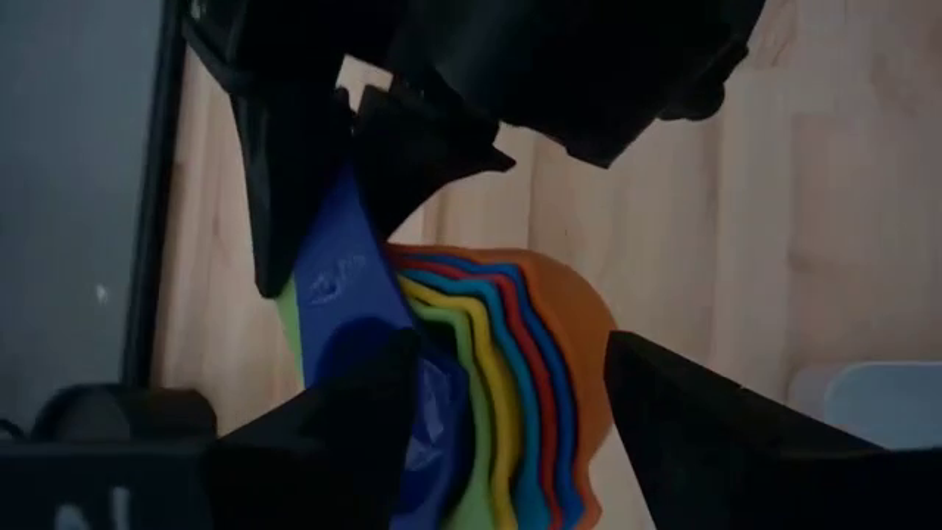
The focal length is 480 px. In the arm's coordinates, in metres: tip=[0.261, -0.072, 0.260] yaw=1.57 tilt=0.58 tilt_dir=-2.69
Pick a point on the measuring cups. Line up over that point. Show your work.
Measuring cups: at (486, 367)
Where the gripper would land: (518, 352)
Gap right in the picture ≈ -0.005 m
Gap up in the picture ≈ -0.003 m
Picture right, in the arm's axes = (cos(yaw), sin(yaw)) = (cos(1.57), sin(1.57)) = (0.001, 1.000)
Picture up, in the arm's axes = (-sin(yaw), cos(yaw)) = (-1.000, 0.001)
Move = gap right × picture right + gap up × picture up = -0.005 × (0.001, 1.000) + (-0.003) × (-1.000, 0.001) = (0.003, -0.005) m
Target = tip + move = (0.261, -0.072) + (0.003, -0.005) = (0.264, -0.077) m
Length of the move = √(0.003² + (-0.005)²) = 0.006 m
Lined up before moving (within 0.02 m)? 0.006 < 0.02, so yes
